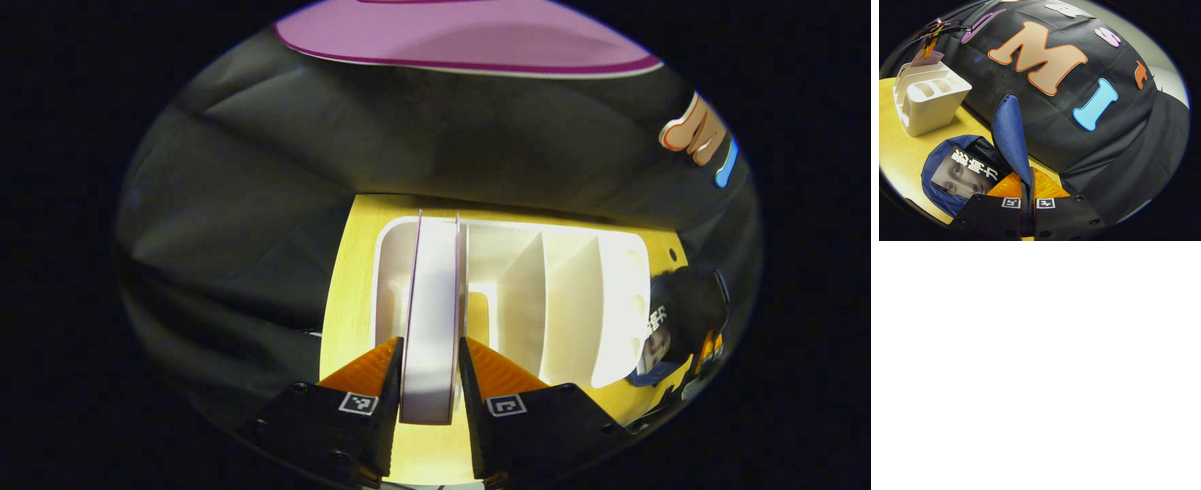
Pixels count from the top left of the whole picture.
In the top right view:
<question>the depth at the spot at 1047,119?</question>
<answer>around 485 millimeters</answer>
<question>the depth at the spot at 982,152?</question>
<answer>around 256 millimeters</answer>
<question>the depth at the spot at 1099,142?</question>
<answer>around 534 millimeters</answer>
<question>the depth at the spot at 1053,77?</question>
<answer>around 414 millimeters</answer>
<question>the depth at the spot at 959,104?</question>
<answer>around 303 millimeters</answer>
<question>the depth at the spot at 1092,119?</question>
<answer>around 484 millimeters</answer>
